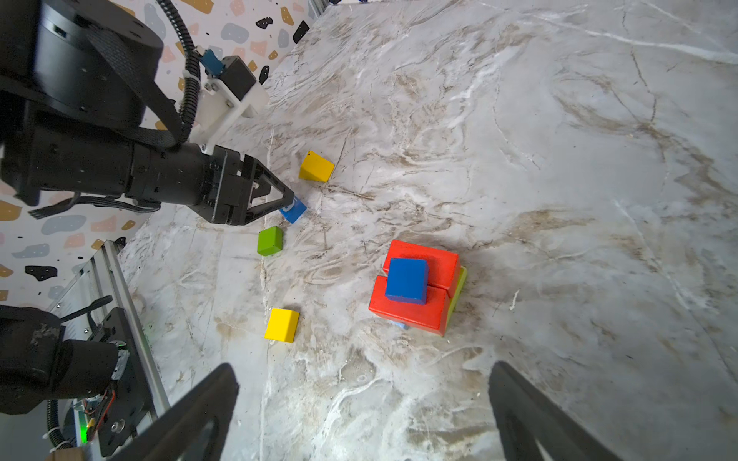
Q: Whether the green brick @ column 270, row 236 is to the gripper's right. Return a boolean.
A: False
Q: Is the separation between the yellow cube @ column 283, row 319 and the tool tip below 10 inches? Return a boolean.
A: True
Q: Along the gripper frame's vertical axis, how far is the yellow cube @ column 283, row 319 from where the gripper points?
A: Down 4.8 inches
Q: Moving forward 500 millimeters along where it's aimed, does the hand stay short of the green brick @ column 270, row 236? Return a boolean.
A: False
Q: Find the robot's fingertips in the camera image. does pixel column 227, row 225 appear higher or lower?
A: Higher
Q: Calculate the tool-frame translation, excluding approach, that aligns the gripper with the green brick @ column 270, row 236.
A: Left 4.8 inches, down 3.0 inches
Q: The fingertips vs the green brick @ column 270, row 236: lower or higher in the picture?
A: Lower
